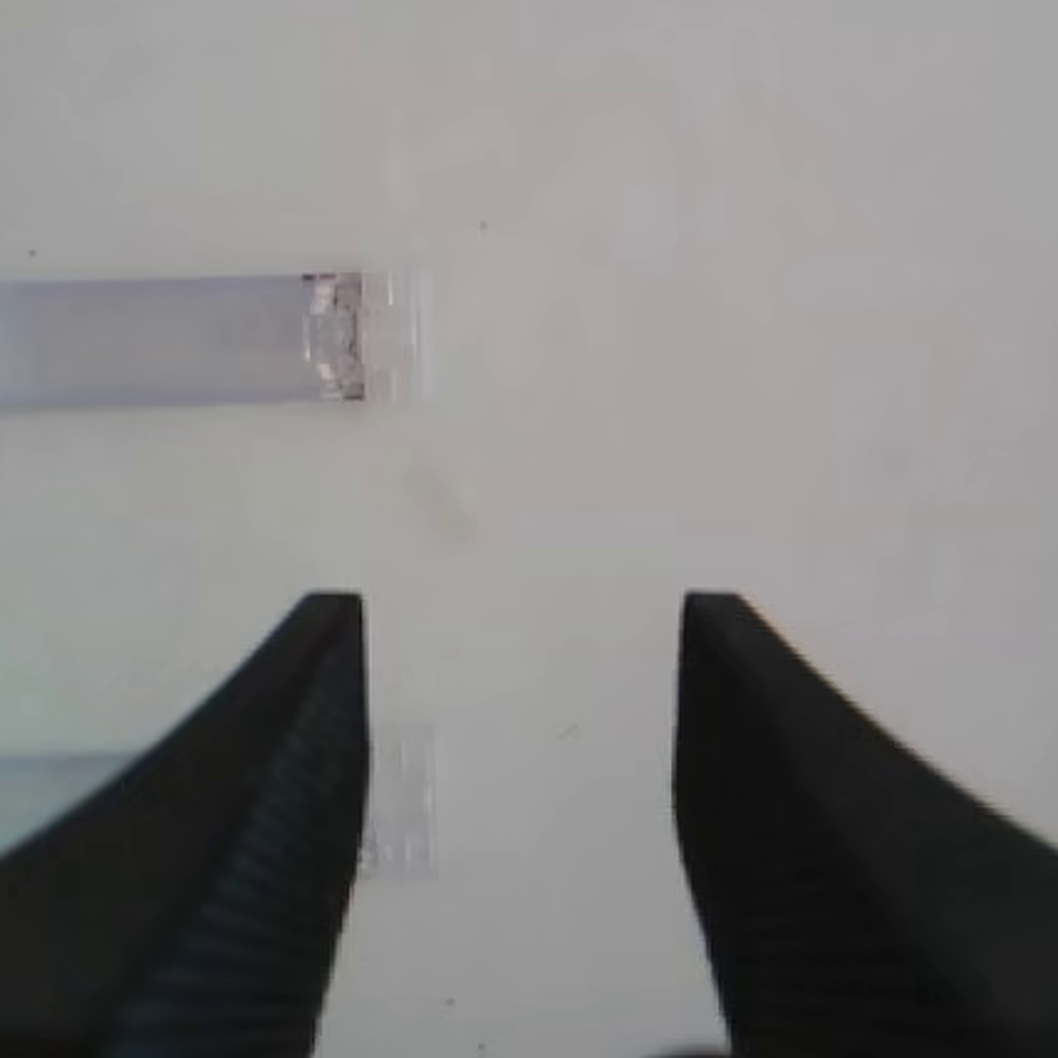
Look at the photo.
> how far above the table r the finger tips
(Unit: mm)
~208 millimetres.
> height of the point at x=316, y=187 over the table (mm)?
~0 millimetres.
